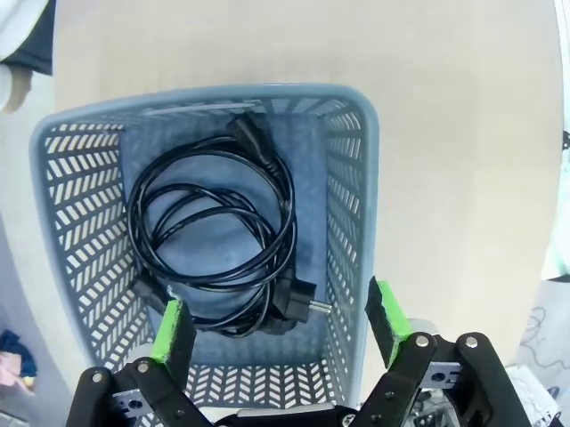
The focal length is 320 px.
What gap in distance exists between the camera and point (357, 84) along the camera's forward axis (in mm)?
278

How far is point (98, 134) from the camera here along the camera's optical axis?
241 millimetres

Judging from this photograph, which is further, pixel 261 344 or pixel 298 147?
pixel 261 344

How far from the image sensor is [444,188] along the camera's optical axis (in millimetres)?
309

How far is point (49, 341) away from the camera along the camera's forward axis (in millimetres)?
1462

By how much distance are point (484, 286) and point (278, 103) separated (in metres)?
0.333

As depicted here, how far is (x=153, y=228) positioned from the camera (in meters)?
0.311

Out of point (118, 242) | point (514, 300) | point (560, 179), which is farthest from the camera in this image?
point (514, 300)

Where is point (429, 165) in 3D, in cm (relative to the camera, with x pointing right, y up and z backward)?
(14.4, 5.3, -30.1)

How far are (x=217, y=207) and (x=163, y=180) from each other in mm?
61

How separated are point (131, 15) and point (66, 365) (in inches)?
81.36

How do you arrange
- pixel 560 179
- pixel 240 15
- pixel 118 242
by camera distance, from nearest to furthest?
pixel 240 15, pixel 118 242, pixel 560 179

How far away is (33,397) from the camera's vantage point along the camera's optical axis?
1.653 meters

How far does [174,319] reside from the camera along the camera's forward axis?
116mm

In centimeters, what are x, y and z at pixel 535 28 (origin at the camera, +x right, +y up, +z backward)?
(29.6, 22.7, -24.9)

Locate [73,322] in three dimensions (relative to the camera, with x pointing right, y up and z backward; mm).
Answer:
(-165, -80, -203)

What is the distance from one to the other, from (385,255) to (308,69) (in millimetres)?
203

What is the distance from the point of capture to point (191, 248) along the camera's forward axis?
0.318 meters

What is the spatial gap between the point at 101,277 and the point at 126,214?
0.076m

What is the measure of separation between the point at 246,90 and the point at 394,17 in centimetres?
20.0

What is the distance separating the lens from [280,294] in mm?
298

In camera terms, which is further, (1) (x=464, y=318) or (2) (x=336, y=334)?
(1) (x=464, y=318)

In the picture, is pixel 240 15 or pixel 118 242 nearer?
pixel 240 15
